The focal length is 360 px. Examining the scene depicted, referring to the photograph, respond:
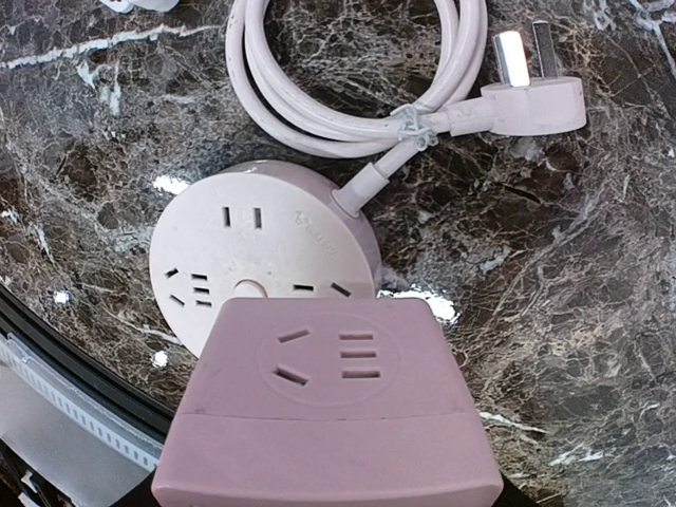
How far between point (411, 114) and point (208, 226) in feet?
0.28

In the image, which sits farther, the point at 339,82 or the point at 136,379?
the point at 136,379

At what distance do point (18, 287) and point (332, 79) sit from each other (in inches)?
11.78

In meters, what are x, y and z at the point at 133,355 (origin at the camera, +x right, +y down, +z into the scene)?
(-0.134, 0.069, 0.218)

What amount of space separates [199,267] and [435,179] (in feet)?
0.34

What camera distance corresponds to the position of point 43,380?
270 mm

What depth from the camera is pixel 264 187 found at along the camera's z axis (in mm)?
124

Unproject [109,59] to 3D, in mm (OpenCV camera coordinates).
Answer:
(-112, -100, 144)

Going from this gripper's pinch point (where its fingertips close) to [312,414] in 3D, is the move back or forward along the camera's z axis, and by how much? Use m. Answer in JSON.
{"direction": "back", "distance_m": 0.031}

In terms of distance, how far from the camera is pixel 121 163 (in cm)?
16.4

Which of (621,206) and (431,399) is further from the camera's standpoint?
(621,206)

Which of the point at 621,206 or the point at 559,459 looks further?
the point at 559,459

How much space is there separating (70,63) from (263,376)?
20.2cm

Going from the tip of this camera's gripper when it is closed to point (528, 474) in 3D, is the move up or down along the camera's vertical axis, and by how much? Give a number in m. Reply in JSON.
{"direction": "down", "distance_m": 0.101}

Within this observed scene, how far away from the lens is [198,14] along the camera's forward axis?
0.13m

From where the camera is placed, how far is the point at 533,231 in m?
0.14

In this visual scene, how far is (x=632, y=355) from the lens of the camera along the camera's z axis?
14.7 cm

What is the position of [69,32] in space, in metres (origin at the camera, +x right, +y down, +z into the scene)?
(-0.146, -0.125, 0.141)

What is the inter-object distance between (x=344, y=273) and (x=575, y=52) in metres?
0.13

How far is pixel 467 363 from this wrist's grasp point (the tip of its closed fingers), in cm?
10.2

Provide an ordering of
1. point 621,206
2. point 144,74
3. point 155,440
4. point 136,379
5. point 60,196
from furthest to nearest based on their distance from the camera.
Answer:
point 155,440 > point 136,379 > point 60,196 > point 144,74 > point 621,206

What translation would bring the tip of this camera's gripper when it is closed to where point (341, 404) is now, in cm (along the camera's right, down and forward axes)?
(0.2, -2.4, -2.9)

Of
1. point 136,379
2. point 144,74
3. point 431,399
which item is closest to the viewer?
point 431,399

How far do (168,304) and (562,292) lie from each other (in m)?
0.18

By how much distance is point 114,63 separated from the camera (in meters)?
0.14

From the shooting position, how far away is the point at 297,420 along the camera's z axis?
6.1 cm

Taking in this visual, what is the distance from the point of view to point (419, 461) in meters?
0.05
